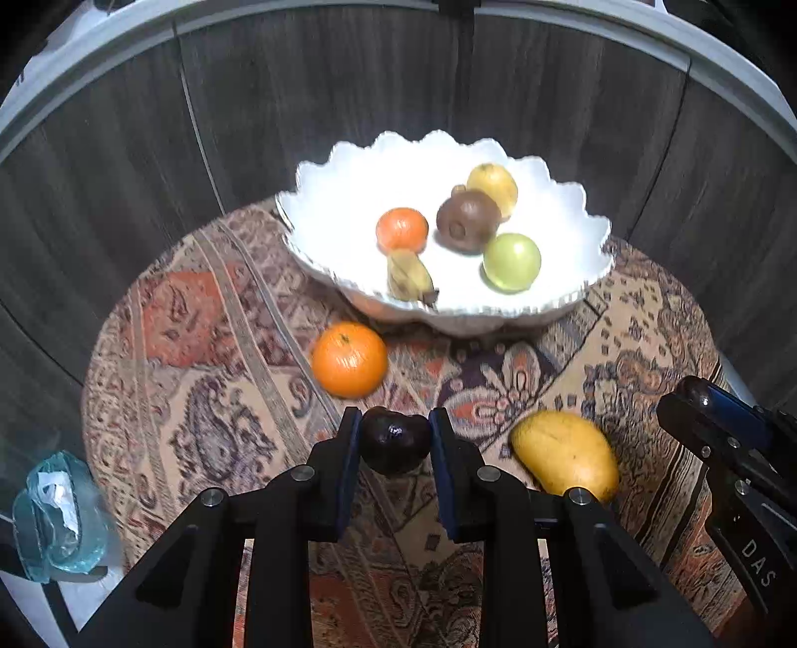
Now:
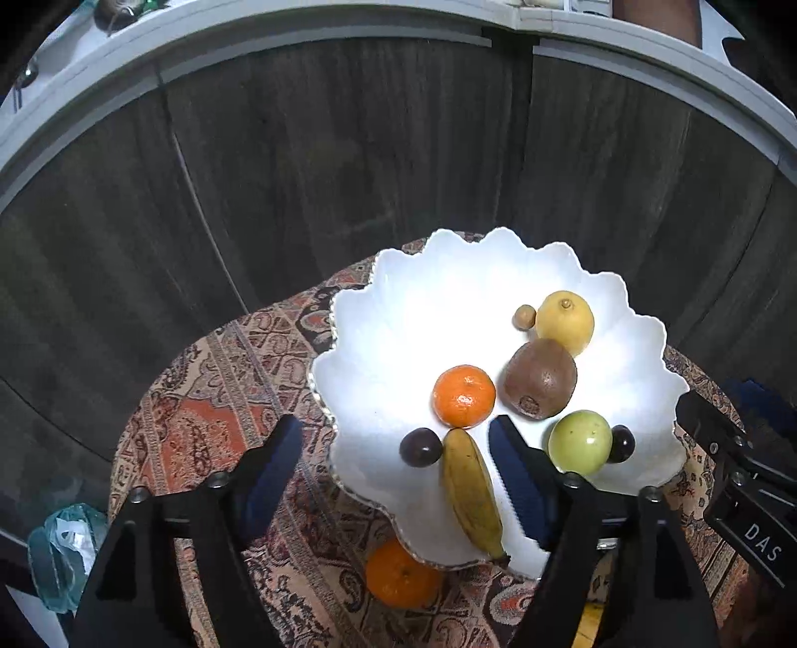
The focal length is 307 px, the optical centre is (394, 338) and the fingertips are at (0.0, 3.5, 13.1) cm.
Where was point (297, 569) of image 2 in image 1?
[251, 381]
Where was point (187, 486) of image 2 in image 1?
[160, 332]
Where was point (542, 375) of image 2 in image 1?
[464, 204]
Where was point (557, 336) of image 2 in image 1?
[481, 190]
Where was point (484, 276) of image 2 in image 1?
[423, 163]
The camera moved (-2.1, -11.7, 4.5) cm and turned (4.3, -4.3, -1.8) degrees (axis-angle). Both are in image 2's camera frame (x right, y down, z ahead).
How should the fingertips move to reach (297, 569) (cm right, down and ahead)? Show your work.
Match in image 1: (251, 381)
Lens distortion: too large to triangulate
Depth by eye ≈ 15.9 cm
Right of the camera ≈ -6.7 cm
Down from the camera ≈ 16.0 cm
From the fingertips = (right, down, depth) − fingertips = (-6.7, 16.0, 15.9) − (0.0, 3.5, 13.1) = (-6.7, 12.5, 2.8) cm
If I closed now, would that point be between the fingertips? no
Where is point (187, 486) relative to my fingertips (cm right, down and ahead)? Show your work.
Match in image 1: (160, 332)
Lens distortion: too large to triangulate
Depth by eye ≈ 19.1 cm
Right of the camera ≈ -17.4 cm
Down from the camera ≈ 12.4 cm
From the fingertips = (right, down, depth) − fingertips = (-17.4, 12.4, 19.1) − (0.0, 3.5, 13.1) = (-17.4, 8.9, 6.0) cm
If I closed now, would that point be between the fingertips? no
